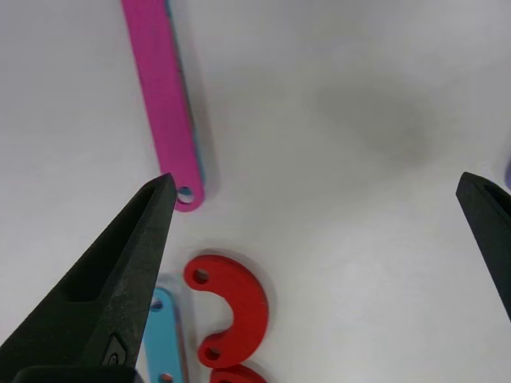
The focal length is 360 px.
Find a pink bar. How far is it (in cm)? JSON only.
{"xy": [174, 151], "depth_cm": 18.7}
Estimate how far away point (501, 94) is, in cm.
18.4
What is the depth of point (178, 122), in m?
0.183
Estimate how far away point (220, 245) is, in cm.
20.9
